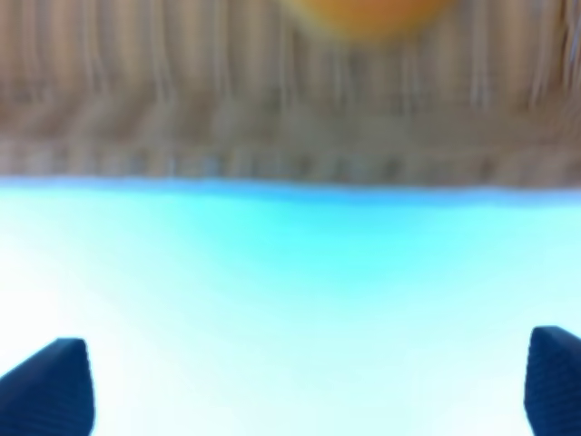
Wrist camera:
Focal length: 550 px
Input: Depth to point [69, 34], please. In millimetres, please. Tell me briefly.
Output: It's roughly 224mm from the lens.
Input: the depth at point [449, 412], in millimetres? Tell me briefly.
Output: Close to 248mm.
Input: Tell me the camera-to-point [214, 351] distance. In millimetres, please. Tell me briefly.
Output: 244mm, roughly.
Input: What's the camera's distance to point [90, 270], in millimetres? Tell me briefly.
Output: That's 239mm.
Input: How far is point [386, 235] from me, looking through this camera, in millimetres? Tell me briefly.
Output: It's 239mm away.
